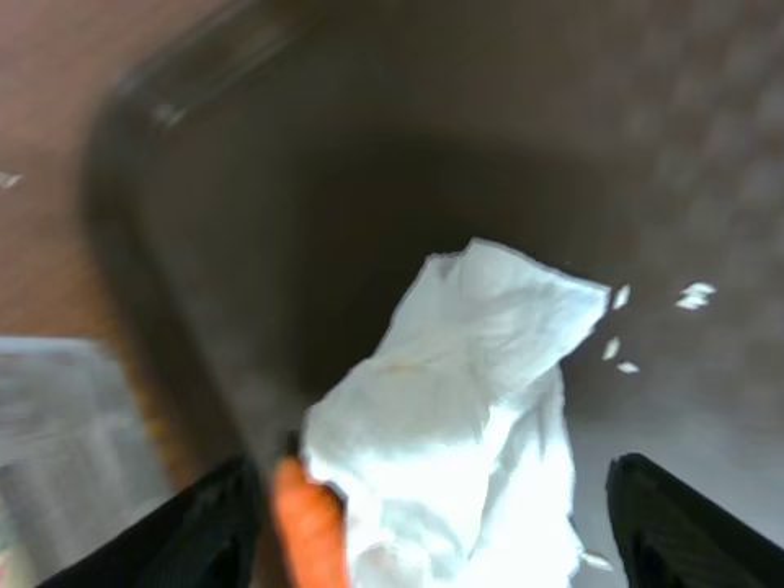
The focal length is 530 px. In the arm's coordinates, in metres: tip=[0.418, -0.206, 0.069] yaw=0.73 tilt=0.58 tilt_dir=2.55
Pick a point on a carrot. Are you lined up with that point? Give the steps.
Carrot: pixel (309, 512)
Going straight down, the gripper lands at: (460, 436)
Error right in the image ≈ -0.046 m
Error up in the image ≈ -0.025 m
Image right, in the arm's axes = (cos(yaw), sin(yaw)) = (cos(0.73), sin(0.73)) = (0.745, 0.667)
Image up, in the arm's axes = (-sin(yaw), cos(yaw)) = (-0.667, 0.745)
Move = error right · image right + error up · image up = -0.046 · (0.745, 0.667) + (-0.025) · (-0.667, 0.745) = (-0.018, -0.049) m
Goal = tip + move = (0.418, -0.206) + (-0.018, -0.049) = (0.400, -0.255) m
Distance to move = √((-0.018)² + (-0.049)²) = 0.052 m
Lined up (within 0.02 m)? 0.052 ≥ 0.02, so no
